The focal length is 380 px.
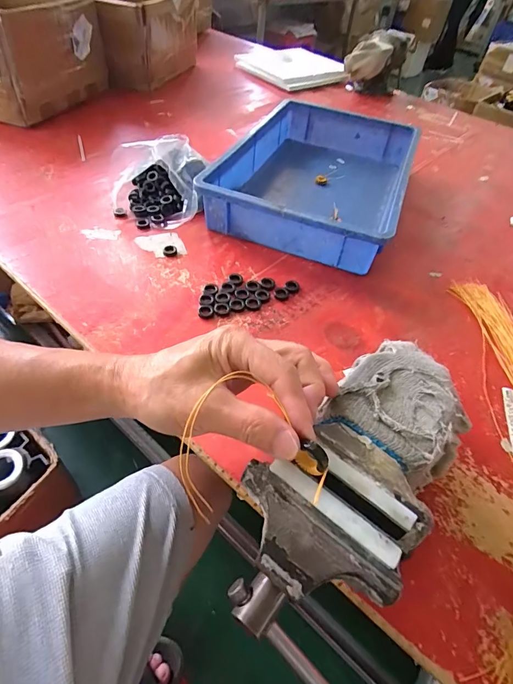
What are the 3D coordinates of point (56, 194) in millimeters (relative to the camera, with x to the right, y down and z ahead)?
(-339, -250, 642)

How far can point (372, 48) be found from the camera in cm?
103.1

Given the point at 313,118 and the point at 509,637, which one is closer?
the point at 509,637

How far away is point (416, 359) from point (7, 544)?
43.1 centimetres

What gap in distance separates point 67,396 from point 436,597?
315 millimetres

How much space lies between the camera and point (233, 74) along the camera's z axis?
1.145 metres

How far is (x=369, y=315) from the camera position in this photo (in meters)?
0.505

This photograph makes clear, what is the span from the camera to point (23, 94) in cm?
74.9

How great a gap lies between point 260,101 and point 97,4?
0.430 m

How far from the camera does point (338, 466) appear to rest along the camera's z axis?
22.4 centimetres

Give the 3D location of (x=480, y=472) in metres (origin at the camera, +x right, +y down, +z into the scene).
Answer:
(0.220, 0.128, 0.371)

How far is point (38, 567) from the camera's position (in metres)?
0.360

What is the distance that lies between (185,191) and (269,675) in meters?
1.027

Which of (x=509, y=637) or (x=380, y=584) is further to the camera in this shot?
(x=509, y=637)

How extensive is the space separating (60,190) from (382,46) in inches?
37.54

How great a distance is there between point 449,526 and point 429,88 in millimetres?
2648

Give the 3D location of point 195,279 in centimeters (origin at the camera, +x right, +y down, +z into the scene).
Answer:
(-8.4, -8.6, 52.0)

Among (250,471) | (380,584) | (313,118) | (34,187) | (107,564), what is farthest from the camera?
(313,118)

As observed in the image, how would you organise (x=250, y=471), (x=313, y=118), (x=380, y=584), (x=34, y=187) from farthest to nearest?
(x=313, y=118), (x=34, y=187), (x=250, y=471), (x=380, y=584)

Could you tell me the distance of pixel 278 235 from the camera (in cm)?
55.7

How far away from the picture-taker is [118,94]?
0.954 m

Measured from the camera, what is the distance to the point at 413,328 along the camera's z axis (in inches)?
19.60
